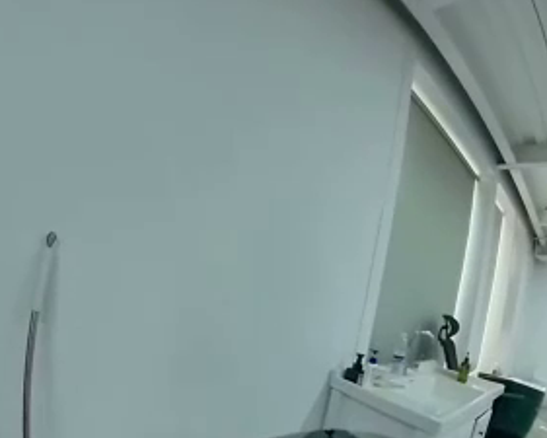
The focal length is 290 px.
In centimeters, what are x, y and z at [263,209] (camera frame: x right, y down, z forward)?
(-2.9, -2.9, 89.0)

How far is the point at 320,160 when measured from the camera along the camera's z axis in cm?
102.0

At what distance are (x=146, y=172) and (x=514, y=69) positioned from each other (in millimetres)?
2115

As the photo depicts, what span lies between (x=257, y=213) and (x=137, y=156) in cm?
35.2

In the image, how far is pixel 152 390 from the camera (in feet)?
2.18

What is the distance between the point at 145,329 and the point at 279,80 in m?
0.82

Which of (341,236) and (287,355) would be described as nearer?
(287,355)

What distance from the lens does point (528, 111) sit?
5.620 feet

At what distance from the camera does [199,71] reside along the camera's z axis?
2.647 ft

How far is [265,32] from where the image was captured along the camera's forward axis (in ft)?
3.04

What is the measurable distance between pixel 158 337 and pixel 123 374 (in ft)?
0.42

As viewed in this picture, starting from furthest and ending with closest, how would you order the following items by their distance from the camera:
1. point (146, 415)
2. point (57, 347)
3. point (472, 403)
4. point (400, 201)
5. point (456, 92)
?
point (456, 92) → point (400, 201) → point (472, 403) → point (146, 415) → point (57, 347)

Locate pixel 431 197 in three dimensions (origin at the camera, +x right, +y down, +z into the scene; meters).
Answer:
(0.941, -0.165, 1.653)

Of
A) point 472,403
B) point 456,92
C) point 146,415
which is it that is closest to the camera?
point 146,415

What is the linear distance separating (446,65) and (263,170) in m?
1.57

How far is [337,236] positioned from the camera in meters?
1.05

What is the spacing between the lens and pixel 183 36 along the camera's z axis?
2.575 feet

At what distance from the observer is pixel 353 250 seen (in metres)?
1.09

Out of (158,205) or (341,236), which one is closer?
(158,205)

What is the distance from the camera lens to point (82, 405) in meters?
0.57

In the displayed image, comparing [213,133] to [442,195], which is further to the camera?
[442,195]

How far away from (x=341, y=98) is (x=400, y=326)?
1.17 metres

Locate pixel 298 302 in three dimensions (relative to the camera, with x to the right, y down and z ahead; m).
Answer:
(0.079, 0.272, 0.936)
